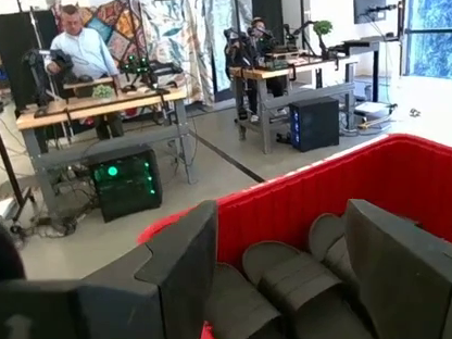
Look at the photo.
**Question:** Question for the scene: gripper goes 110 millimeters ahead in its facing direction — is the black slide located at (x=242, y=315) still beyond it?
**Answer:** yes

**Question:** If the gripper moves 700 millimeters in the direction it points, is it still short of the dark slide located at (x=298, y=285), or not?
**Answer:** no

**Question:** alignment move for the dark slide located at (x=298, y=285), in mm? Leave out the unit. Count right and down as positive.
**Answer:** [+50, +263]

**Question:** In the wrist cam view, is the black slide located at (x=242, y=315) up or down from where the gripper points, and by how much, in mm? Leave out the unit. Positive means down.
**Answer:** +273

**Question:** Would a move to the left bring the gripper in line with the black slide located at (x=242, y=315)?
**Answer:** yes

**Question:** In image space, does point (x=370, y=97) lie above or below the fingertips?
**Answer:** above

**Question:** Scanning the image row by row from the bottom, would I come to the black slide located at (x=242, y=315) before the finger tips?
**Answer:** yes

